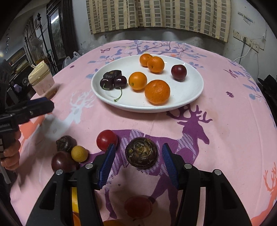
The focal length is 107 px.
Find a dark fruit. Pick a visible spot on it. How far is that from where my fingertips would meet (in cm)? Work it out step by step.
Where the fingertips would meet: pixel (140, 148), depth ≈ 12.9 cm
Dark fruit: pixel (141, 155), depth ≈ 12.2 cm
Forward = object depth - fingertip depth = 12.2 - 12.9 = -0.7 cm
Right of the fingertips ≈ 0.2 cm
Down from the fingertips ≈ 0.8 cm
Total distance = √(forward² + right² + down²) = √((-0.7)² + 0.2² + 0.8²) = 1.1 cm
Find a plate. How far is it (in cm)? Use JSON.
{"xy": [195, 97], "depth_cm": 15.4}
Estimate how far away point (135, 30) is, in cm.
81.2
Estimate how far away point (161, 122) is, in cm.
16.9
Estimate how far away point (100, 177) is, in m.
0.068
